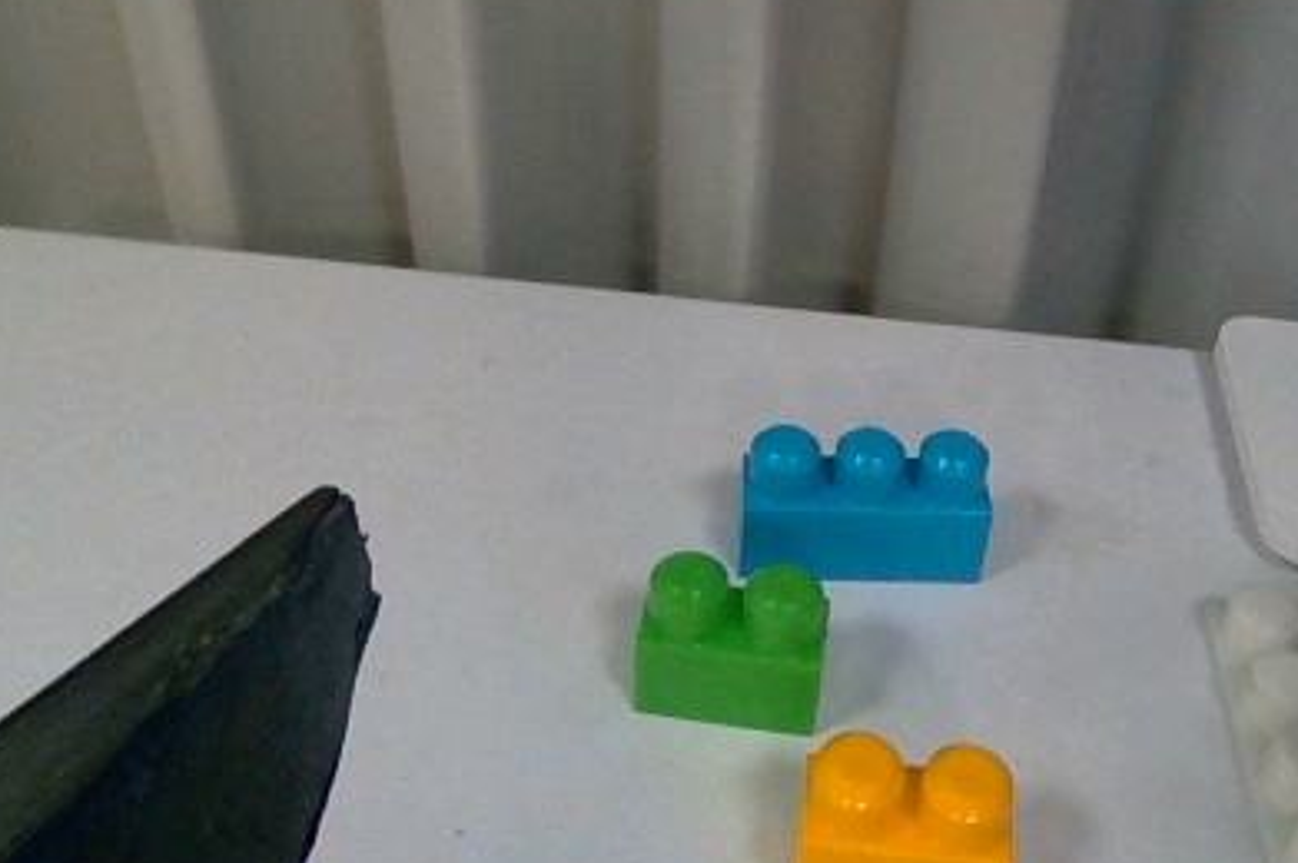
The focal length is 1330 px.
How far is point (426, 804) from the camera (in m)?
0.42
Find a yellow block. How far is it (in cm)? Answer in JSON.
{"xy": [901, 844], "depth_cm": 38.2}
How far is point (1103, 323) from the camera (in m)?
0.76
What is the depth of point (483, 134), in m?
0.69
